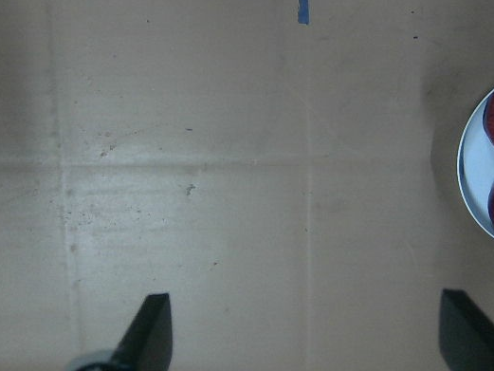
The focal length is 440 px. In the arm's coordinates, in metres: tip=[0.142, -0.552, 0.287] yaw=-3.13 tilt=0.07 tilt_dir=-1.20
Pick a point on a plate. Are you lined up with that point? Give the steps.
Plate: pixel (482, 162)
Where the gripper would land: (289, 186)
Gap right in the image ≈ 0.187 m
Gap up in the image ≈ 0.021 m
Image right, in the arm's axes = (cos(yaw), sin(yaw)) = (cos(-3.13), sin(-3.13)) = (-1.000, -0.012)
Image up, in the arm's axes = (-sin(yaw), cos(yaw)) = (0.012, -1.000)
Move = gap right × image right + gap up × image up = 0.187 × (-1.000, -0.012) + 0.021 × (0.012, -1.000) = (-0.187, -0.023) m
Goal = tip + move = (0.142, -0.552) + (-0.187, -0.023) = (-0.045, -0.575) m
Distance to move = √((-0.187)² + (-0.023)²) = 0.188 m
Lined up (within 0.02 m)? 0.188 ≥ 0.02, so no
